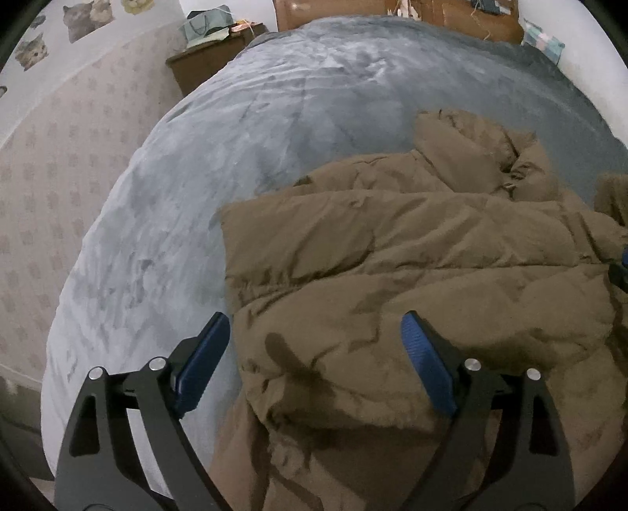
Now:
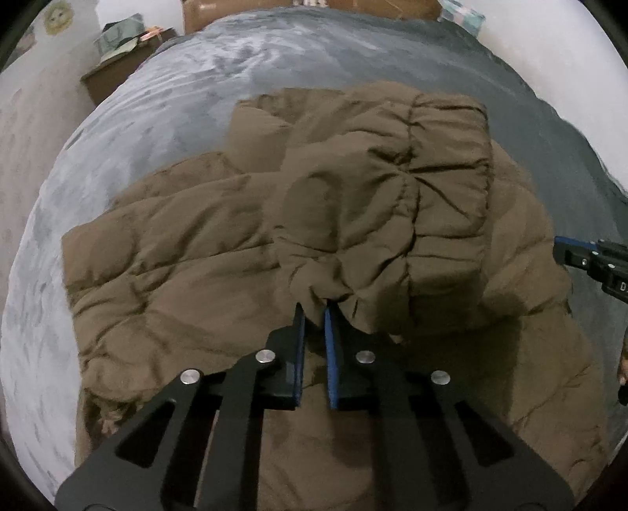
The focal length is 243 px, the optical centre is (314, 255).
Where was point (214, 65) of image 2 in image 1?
[340, 64]
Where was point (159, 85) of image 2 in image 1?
[283, 73]
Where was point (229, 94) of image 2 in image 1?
[378, 98]
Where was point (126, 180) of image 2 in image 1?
[284, 160]
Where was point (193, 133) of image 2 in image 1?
[358, 129]
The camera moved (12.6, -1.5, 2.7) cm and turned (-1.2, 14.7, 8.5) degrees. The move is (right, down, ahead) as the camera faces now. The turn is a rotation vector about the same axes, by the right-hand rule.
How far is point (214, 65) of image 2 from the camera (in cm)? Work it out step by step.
Same point in image 1: (340, 64)
Lens distortion: too large to triangulate
Depth ≈ 42.7 cm
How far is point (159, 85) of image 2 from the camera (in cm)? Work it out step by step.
Same point in image 1: (283, 73)
Lens distortion: too large to triangulate
Depth ≈ 39.5 cm
